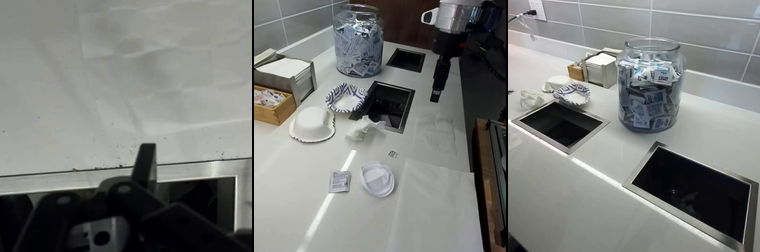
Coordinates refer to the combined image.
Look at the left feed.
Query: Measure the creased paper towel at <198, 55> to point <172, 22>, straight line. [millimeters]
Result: 33 mm.
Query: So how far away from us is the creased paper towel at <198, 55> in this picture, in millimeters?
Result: 267 mm.
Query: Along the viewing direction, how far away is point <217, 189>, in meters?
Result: 0.307 m.
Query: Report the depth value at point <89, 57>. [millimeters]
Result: 274 mm.
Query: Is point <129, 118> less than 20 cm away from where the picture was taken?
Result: No.
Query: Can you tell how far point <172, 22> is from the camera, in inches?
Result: 10.3 in.
